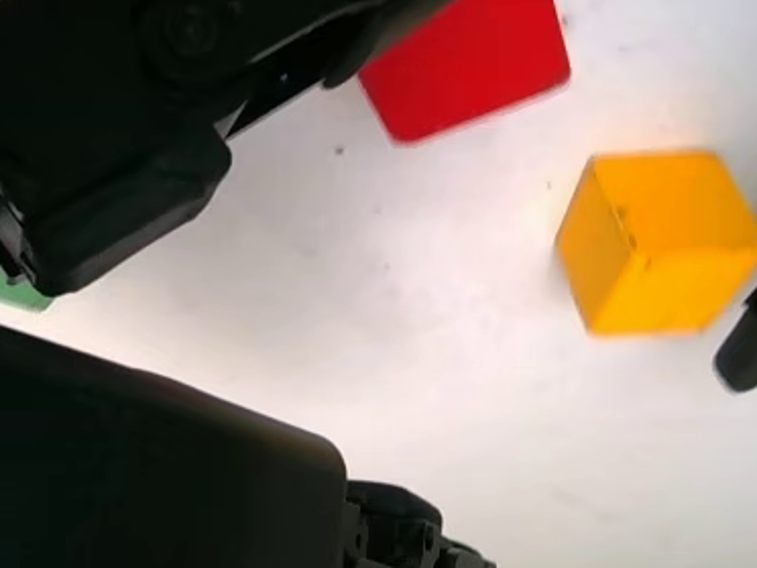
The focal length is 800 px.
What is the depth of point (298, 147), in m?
0.28
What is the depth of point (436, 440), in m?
0.47
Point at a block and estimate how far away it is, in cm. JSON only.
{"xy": [660, 245], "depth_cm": 26.0}
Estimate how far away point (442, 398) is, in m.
0.43
